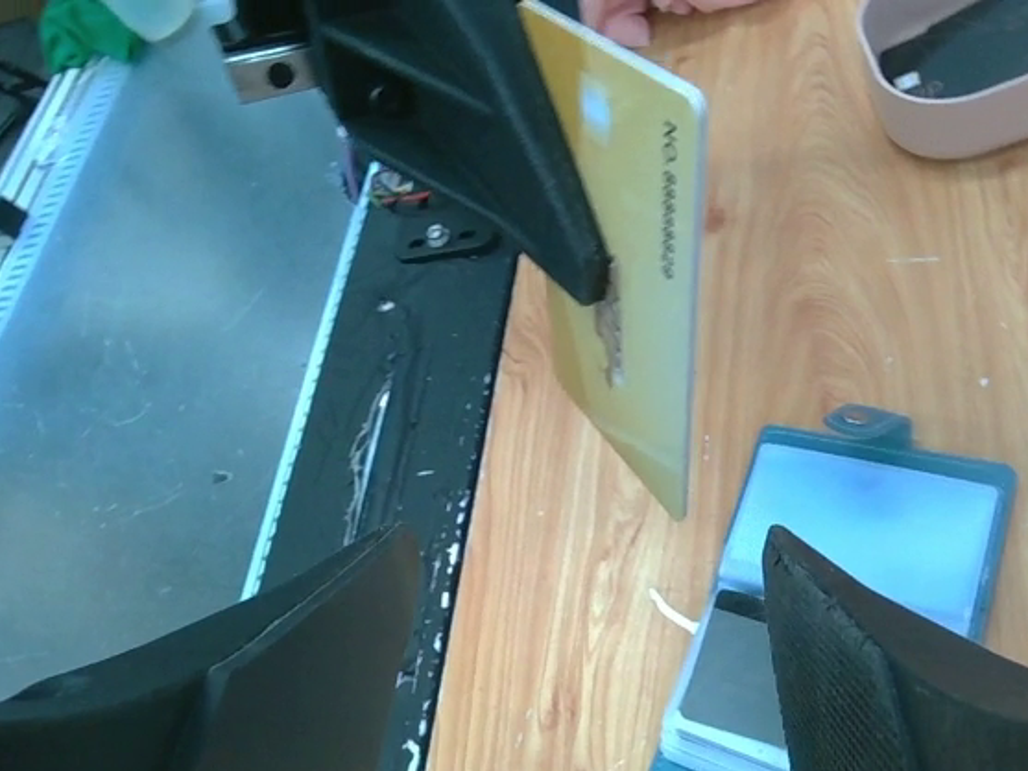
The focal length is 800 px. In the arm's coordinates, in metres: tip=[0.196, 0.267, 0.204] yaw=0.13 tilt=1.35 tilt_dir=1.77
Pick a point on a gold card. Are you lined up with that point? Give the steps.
Gold card: pixel (628, 109)
Where the gripper would land if lowered vertically: (753, 700)
Error right in the image ≈ 0.027 m, ignoring height (the point only appears left of the landing spot because of the viewpoint)
Error up in the image ≈ 0.046 m
Image right, in the arm's axes = (cos(yaw), sin(yaw)) = (cos(0.13), sin(0.13)) = (0.992, 0.130)
Image up, in the arm's axes = (-sin(yaw), cos(yaw)) = (-0.130, 0.992)
Move = error right × image right + error up × image up = 0.027 × (0.992, 0.130) + 0.046 × (-0.130, 0.992) = (0.021, 0.049) m
Goal = tip + move = (0.196, 0.267) + (0.021, 0.049) = (0.217, 0.316) m
Length of the move = √(0.021² + 0.049²) = 0.053 m
Lined up (within 0.02 m)? 0.053 ≥ 0.02, so no
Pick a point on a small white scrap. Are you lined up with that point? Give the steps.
Small white scrap: pixel (661, 604)
Where the gripper would land if lowered vertically: (753, 700)
Error right in the image ≈ -0.036 m
Error up in the image ≈ 0.042 m
Image right, in the arm's axes = (cos(yaw), sin(yaw)) = (cos(0.13), sin(0.13)) = (0.992, 0.130)
Image up, in the arm's axes = (-sin(yaw), cos(yaw)) = (-0.130, 0.992)
Move = error right × image right + error up × image up = -0.036 × (0.992, 0.130) + 0.042 × (-0.130, 0.992) = (-0.041, 0.037) m
Goal = tip + move = (0.196, 0.267) + (-0.041, 0.037) = (0.155, 0.304) m
Length of the move = √((-0.041)² + 0.037²) = 0.055 m
Lined up (within 0.02 m)? 0.055 ≥ 0.02, so no
